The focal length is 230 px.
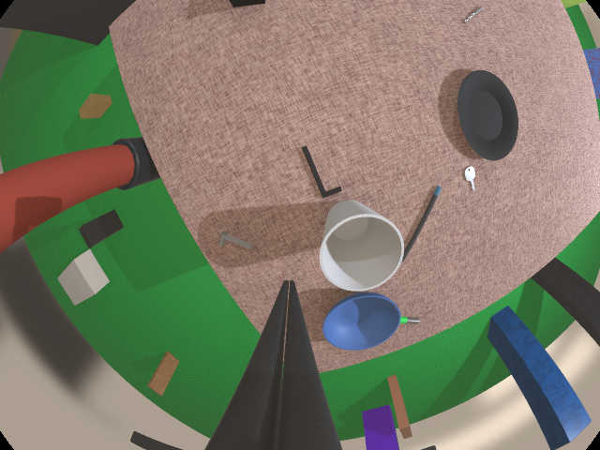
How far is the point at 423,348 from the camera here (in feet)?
5.615

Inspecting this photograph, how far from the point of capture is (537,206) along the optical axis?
0.291 m

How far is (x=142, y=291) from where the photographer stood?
1.630 metres

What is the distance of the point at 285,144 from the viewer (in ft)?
0.960

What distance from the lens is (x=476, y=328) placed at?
5.354 ft

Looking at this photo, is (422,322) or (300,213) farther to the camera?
(422,322)

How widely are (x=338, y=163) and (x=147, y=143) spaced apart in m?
0.306

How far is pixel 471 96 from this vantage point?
0.238m

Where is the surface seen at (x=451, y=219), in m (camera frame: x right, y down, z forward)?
(0.250, -0.009, 0.316)

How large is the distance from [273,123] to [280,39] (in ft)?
0.414

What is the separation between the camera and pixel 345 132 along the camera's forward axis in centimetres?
28.3

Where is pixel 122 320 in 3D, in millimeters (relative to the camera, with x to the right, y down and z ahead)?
(-2006, 1075, 1844)

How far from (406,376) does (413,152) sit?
8.462 feet

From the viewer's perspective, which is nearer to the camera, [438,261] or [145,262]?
[438,261]

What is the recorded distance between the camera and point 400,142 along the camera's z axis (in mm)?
281

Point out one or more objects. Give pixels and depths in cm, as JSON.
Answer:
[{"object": "cup", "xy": [359, 247], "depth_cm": 31.0}, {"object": "plate", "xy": [487, 114], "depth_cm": 24.5}, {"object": "hex key", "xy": [233, 240], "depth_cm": 33.8}, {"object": "pen", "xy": [422, 222], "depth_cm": 31.3}, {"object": "battery", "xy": [410, 320], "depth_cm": 37.8}, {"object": "bowl", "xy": [361, 321], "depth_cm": 39.0}]

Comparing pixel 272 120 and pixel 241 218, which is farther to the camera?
pixel 241 218

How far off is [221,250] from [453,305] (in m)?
0.468
